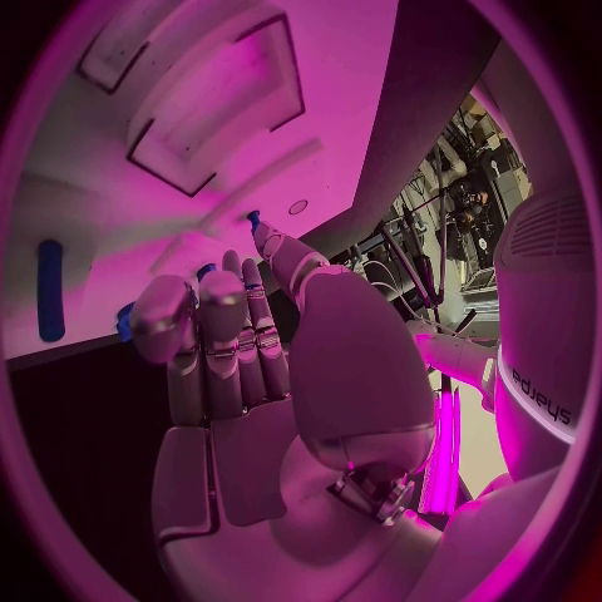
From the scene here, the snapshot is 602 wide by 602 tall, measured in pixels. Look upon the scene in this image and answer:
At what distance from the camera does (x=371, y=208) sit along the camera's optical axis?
33.0cm

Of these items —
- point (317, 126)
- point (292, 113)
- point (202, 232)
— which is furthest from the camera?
point (202, 232)

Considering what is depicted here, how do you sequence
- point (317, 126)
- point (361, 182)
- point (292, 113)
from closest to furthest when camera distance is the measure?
1. point (292, 113)
2. point (317, 126)
3. point (361, 182)

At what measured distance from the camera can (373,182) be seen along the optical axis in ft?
0.697

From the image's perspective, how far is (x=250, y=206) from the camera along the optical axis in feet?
0.423

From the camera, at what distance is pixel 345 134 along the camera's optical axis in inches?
4.16

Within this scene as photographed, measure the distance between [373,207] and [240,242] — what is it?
0.964ft

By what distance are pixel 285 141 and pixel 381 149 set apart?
0.411ft

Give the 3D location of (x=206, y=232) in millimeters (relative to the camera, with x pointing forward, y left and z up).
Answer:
(130, 78, 47)

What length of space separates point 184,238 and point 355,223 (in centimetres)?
36.4

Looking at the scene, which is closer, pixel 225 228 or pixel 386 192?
pixel 225 228

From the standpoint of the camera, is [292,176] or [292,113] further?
[292,176]

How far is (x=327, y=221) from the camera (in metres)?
0.279

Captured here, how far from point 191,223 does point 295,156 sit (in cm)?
8.9

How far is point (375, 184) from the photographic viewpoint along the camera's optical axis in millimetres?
223

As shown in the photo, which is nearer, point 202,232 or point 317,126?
point 317,126

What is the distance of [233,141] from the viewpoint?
6.0 cm

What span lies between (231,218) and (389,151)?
0.604ft

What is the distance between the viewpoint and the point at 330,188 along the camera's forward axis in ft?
0.570

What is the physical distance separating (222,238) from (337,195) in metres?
0.148

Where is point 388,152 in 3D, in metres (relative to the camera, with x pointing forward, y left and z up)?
(0.153, -0.107, 0.140)

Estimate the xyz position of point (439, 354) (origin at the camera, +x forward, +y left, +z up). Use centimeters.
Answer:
(36.6, -40.0, -12.1)

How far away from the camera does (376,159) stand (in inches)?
6.30
